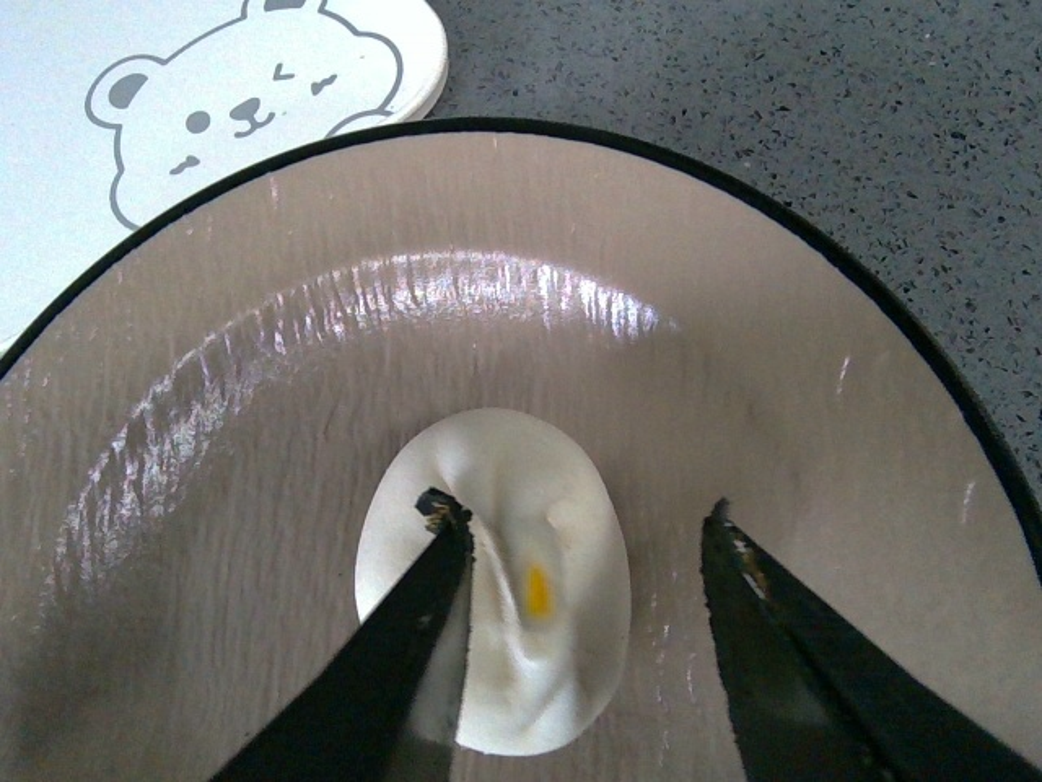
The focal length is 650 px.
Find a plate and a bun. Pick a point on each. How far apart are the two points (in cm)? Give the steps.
Plate: pixel (783, 408), depth ≈ 12.7 cm
Bun: pixel (495, 595), depth ≈ 10.7 cm
Offset in the image plane ≈ 6.4 cm
Depth offset = 12.7 - 10.7 = 2.0 cm
Straight-line distance = √(offset in the image plane² + depth offset²) = √(6.4² + 2.0²) = 6.7 cm
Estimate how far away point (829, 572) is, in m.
0.117
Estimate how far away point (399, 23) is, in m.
0.228
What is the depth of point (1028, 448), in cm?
14.8
